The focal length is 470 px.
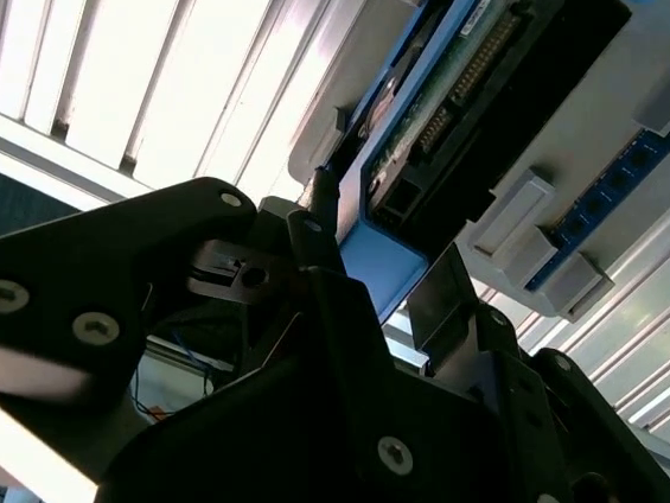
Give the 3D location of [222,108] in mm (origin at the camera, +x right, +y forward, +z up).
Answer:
(-61, 258, 78)

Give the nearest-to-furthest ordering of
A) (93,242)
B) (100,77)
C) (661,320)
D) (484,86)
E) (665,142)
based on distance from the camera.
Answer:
(93,242) < (484,86) < (665,142) < (100,77) < (661,320)

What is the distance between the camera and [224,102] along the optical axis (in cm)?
25.7

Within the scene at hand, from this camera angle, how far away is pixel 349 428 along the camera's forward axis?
63 millimetres

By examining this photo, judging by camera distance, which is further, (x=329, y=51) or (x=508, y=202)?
(x=508, y=202)

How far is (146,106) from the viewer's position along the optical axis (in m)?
0.259

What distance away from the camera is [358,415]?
0.066 m

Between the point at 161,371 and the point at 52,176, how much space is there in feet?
3.675

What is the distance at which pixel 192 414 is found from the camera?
6.4 centimetres

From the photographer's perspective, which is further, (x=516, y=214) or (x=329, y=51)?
(x=516, y=214)

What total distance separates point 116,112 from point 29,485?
240 millimetres

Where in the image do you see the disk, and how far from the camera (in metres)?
(441, 96), 0.110 metres

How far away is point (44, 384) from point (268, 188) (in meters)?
0.227

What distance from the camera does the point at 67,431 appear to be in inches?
2.42

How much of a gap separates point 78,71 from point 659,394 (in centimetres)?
45.2

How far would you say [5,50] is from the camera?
247 mm

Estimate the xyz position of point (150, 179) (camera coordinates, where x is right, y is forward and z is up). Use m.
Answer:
(-0.110, 0.281, 0.043)

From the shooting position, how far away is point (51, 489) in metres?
0.061
